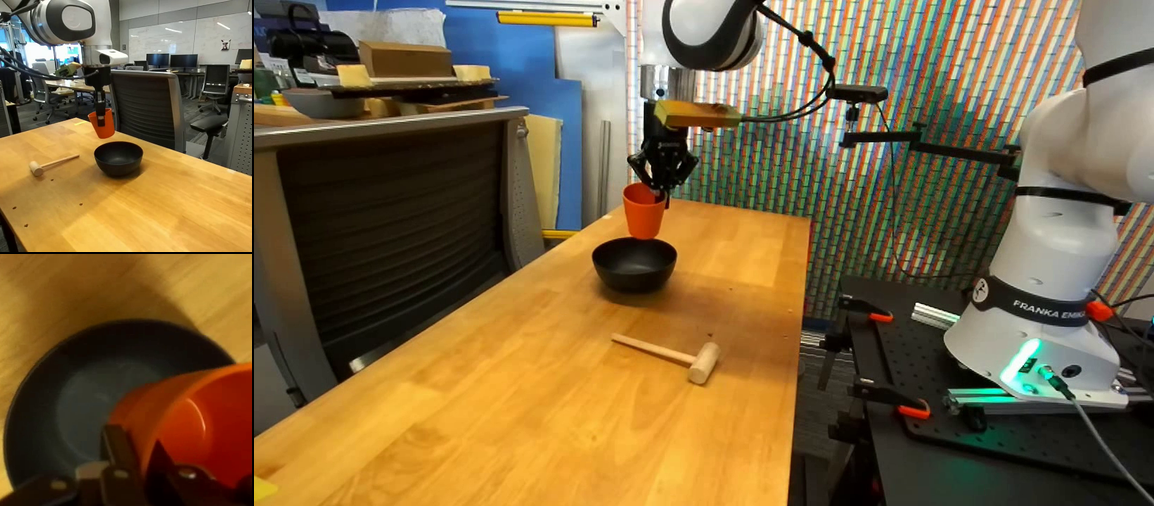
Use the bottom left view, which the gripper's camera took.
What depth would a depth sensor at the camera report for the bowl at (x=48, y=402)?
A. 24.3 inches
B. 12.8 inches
B. 12.8 inches
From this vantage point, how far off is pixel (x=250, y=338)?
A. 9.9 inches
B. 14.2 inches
B. 14.2 inches
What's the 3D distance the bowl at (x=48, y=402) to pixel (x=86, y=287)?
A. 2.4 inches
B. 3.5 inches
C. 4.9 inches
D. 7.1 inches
B. 3.5 inches
